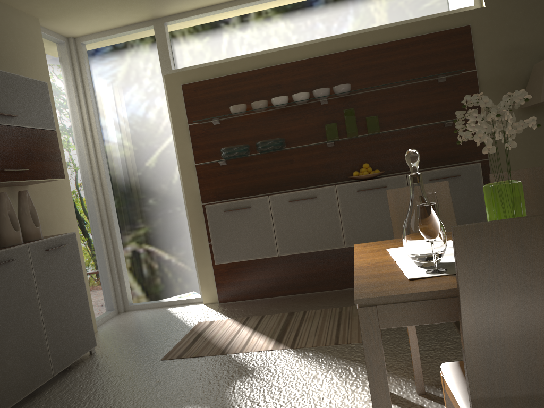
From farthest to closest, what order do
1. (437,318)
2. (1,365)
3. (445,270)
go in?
(1,365) → (445,270) → (437,318)

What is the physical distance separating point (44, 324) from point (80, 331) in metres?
0.43

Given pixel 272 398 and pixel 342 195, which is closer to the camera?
pixel 272 398

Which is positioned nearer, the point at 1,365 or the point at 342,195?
the point at 1,365

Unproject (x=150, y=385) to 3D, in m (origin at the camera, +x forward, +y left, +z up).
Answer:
(3.05, 0.79, -1.17)

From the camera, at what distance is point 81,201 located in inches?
189

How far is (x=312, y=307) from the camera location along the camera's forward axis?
419cm

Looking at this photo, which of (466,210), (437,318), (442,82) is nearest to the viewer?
(437,318)

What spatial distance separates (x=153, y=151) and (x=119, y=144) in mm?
393

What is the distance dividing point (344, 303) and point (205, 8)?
3.19 metres

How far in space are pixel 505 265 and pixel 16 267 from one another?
3.06 meters

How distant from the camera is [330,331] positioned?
3.49 meters

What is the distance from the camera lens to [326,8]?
15.0 feet

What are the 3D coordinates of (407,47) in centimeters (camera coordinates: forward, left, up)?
(432, -124, 144)

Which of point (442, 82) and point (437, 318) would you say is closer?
point (437, 318)

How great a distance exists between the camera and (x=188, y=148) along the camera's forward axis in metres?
4.80

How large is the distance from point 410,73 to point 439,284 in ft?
10.9

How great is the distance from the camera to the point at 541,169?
265cm

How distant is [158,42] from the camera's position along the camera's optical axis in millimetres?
4867

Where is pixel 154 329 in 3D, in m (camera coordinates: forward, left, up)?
(4.32, 1.08, -1.15)

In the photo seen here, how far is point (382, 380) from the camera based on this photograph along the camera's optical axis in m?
1.46

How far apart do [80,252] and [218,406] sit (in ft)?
8.18

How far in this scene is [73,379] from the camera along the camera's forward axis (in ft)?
11.1
